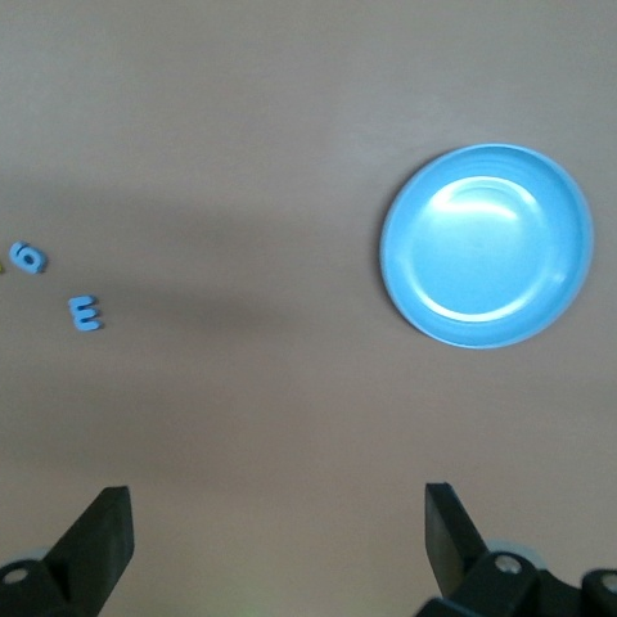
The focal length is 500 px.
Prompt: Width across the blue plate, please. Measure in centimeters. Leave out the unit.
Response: 20.1

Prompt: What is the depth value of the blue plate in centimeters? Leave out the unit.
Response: 49.0

